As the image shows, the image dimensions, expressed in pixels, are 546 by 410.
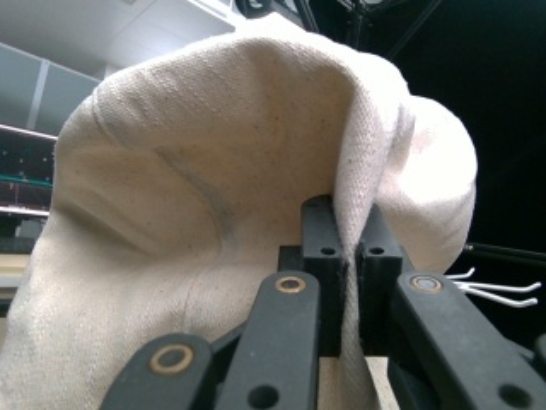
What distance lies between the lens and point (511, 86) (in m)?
1.086

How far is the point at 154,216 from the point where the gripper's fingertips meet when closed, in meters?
0.074

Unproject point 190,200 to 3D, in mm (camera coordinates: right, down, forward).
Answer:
(-32, -2, 145)

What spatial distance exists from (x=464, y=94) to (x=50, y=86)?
185.6 centimetres

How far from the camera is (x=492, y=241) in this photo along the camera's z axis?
107.1 cm

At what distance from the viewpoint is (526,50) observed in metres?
1.065

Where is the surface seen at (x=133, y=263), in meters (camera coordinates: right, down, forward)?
(-0.056, 0.024, 0.154)

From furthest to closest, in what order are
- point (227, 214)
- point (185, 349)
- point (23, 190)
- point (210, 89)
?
point (23, 190)
point (227, 214)
point (210, 89)
point (185, 349)

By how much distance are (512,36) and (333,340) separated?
4.531 feet

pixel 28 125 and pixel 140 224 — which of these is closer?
pixel 140 224

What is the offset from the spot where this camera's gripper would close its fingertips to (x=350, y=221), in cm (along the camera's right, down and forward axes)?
(0.1, -0.2, -2.2)

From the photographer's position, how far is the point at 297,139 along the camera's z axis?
11.7cm

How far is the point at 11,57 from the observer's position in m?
1.755

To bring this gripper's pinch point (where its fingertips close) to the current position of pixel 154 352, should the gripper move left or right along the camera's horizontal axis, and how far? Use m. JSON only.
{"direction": "left", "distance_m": 0.036}

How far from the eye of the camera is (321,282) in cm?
8.0

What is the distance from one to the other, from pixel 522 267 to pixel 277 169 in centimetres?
114.7

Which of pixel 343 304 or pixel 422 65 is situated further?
pixel 422 65

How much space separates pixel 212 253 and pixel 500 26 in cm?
139.0

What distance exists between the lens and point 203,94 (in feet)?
0.363

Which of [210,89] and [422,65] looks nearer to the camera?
[210,89]

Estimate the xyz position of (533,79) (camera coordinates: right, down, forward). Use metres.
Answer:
(0.770, -0.372, 1.035)

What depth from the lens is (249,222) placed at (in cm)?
14.6

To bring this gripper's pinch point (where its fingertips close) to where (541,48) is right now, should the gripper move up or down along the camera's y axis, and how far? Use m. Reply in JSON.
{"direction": "up", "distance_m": 0.467}

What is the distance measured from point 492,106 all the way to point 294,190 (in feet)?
4.095

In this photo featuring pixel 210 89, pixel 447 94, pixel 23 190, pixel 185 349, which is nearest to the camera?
pixel 185 349

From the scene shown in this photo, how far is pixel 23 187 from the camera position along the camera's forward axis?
1.539 metres

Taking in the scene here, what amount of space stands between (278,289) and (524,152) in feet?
3.987
